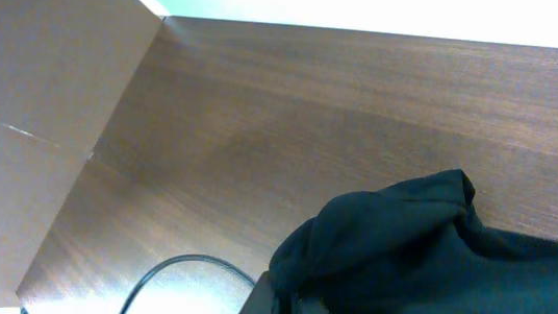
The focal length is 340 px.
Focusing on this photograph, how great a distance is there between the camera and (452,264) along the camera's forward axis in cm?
34.5

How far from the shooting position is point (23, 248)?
0.794 meters

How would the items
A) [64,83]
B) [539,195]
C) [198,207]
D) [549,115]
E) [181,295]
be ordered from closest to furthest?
[539,195]
[549,115]
[181,295]
[198,207]
[64,83]

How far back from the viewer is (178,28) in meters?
0.887

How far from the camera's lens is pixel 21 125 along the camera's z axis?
28.81 inches

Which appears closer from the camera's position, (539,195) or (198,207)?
(539,195)

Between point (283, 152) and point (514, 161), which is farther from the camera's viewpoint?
point (283, 152)

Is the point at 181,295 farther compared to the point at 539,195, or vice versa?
the point at 181,295

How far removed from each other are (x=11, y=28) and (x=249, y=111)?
0.502m

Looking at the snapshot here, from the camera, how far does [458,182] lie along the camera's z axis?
0.424 m

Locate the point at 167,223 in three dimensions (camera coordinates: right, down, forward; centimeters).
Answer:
(-21.5, 12.9, 65.0)

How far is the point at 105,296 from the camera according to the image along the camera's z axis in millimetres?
657

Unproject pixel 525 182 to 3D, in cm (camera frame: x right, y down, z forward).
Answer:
(29.8, 3.0, 40.0)

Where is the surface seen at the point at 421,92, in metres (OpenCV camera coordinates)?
(0.214, -0.097, 0.505)

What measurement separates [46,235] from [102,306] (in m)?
0.303

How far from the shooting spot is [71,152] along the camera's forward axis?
0.825 meters

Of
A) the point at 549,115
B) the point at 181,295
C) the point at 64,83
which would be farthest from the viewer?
the point at 64,83

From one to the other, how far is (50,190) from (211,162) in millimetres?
451

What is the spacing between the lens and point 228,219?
0.586 metres

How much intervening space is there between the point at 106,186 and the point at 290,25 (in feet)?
1.793

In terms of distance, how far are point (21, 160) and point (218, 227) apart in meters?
0.504

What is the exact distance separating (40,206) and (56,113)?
22.5cm

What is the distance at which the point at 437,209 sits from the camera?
383 mm
